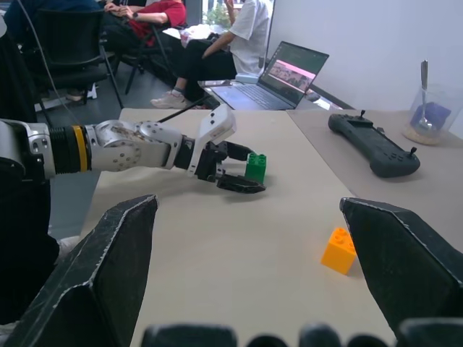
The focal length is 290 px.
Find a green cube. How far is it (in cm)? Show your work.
Pixel: (255, 166)
Edges: (254, 180), (258, 154)
Apparent span = √((258 − 254)² + (180 − 154)²) = 26 px
Physical span ≈ 4.3 cm
Depth = focal length × physical span ÷ apparent span = 290 × 4.3 ÷ 26 = 48.0 cm
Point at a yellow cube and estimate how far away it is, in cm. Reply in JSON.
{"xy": [340, 249], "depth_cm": 32.0}
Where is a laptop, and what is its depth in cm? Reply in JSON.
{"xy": [278, 76], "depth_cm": 122.7}
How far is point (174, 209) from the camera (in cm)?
39.7
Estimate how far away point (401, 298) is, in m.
0.073
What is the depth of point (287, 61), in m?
1.205
